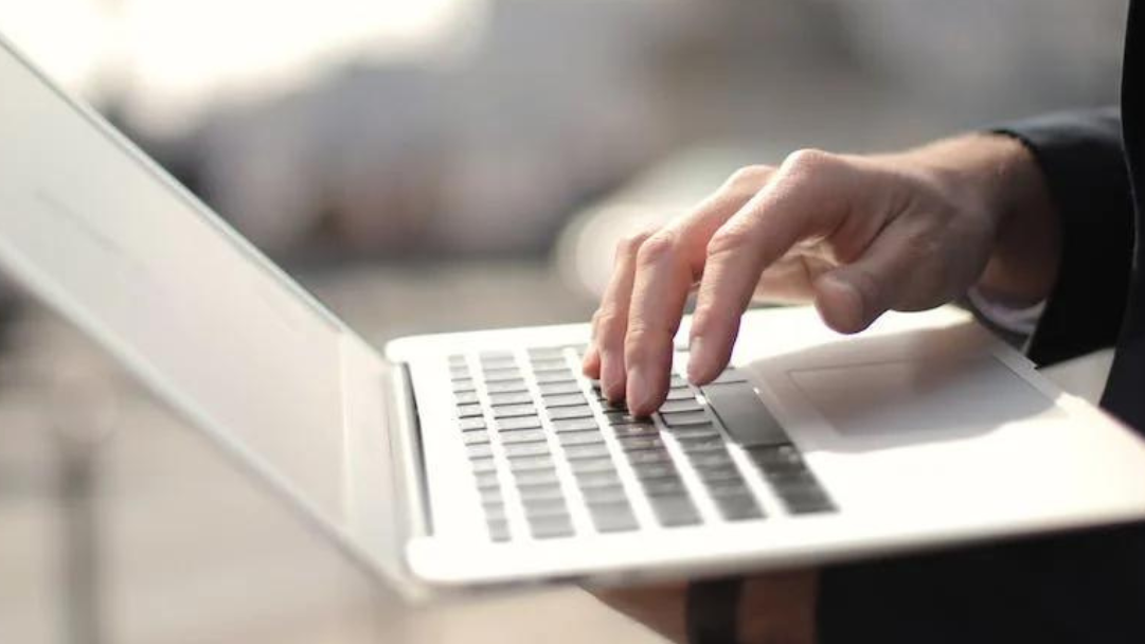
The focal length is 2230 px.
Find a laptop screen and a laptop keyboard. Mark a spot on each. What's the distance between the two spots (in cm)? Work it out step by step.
Laptop screen: at (149, 278), depth ≈ 62.9 cm
Laptop keyboard: at (615, 450), depth ≈ 64.0 cm
Offset in the image plane ≈ 14.1 cm
Depth offset = 64.0 − 62.9 = 1.1 cm
Straight-line distance = √(offset in the image plane² + depth offset²) = √(14.1² + 1.1²) = 14.1 cm
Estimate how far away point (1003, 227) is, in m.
0.721
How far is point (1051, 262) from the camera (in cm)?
73.3
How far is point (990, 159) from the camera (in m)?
0.723
